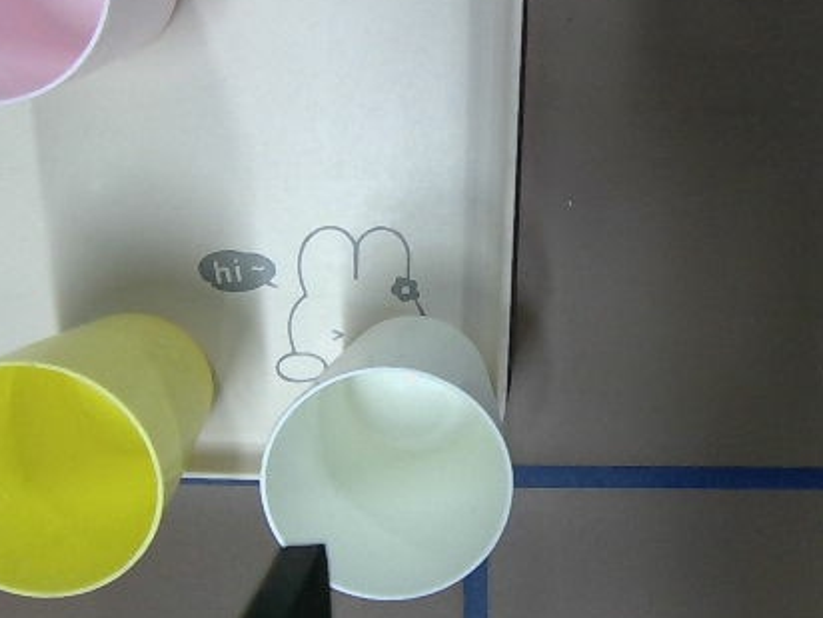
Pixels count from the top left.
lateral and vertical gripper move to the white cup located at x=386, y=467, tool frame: 7.4 centimeters to the left and 5.1 centimeters down
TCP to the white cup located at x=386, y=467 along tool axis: 17.9 centimeters
